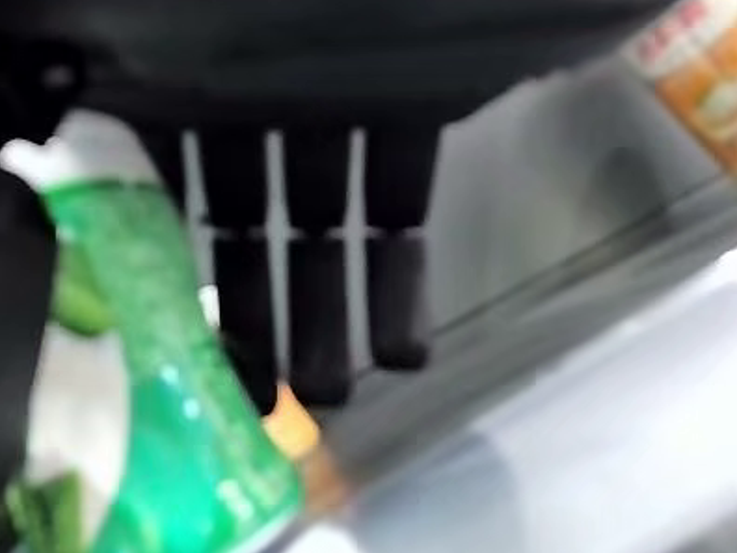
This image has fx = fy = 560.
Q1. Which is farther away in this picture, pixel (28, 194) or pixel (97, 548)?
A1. Pixel (97, 548)

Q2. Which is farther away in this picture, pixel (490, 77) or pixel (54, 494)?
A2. Pixel (54, 494)

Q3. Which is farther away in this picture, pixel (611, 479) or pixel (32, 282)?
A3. Pixel (611, 479)

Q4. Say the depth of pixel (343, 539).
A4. 3.9 inches

